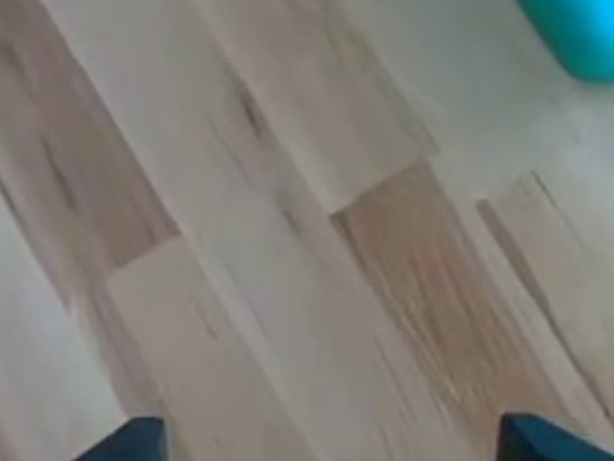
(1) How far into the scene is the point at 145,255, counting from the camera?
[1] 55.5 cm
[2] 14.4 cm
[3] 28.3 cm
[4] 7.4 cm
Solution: 3
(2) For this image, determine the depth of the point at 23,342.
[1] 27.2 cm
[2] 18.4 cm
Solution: 1
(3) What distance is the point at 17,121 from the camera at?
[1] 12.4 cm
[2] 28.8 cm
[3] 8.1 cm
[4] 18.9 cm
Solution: 2
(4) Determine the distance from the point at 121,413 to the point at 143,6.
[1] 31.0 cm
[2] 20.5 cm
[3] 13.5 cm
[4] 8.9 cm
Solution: 3
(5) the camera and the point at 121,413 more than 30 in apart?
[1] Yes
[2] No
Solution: 2
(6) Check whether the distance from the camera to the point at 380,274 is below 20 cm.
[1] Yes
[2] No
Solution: 2
